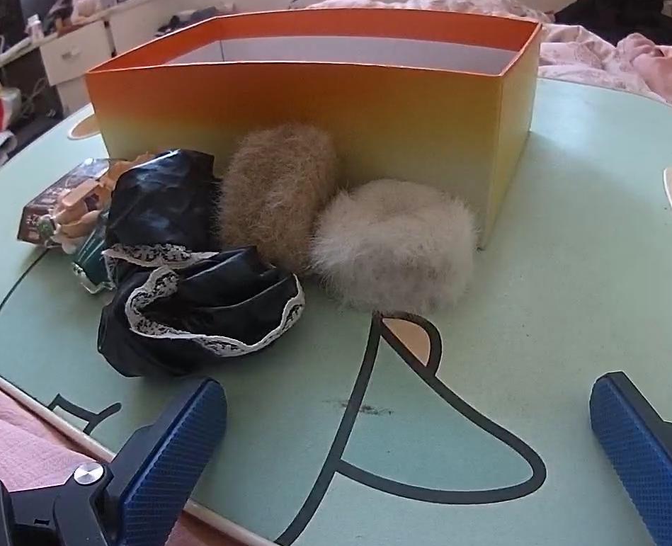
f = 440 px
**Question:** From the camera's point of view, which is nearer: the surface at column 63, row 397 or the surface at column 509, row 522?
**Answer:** The surface at column 509, row 522

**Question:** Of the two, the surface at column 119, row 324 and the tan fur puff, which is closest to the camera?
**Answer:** The surface at column 119, row 324

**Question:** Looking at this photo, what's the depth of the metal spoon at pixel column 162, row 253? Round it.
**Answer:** Metal spoon not found

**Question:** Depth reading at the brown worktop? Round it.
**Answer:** Not in the image

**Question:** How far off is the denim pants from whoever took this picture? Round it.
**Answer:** Denim pants not found

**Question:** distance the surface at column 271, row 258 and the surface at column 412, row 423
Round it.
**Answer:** 7 cm

